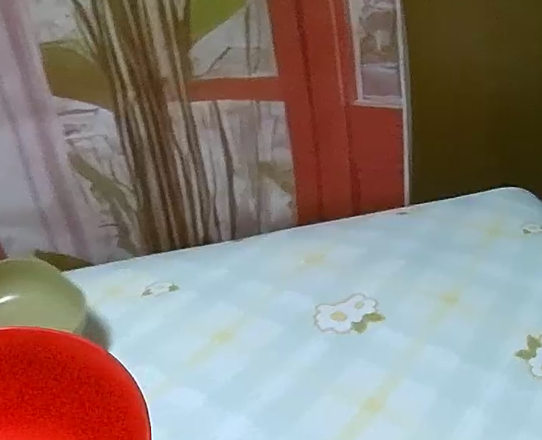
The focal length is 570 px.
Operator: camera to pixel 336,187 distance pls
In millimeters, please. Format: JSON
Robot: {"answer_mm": 513}
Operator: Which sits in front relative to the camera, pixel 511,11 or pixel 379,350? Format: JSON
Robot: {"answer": "pixel 379,350"}
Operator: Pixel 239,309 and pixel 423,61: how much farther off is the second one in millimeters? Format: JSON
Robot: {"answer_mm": 93}
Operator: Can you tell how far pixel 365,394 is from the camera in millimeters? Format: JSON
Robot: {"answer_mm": 308}
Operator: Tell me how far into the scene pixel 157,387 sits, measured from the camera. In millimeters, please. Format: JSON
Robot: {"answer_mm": 325}
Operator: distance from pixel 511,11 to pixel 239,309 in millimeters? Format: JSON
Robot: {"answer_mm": 400}
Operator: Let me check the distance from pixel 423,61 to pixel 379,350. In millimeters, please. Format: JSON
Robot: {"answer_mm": 264}
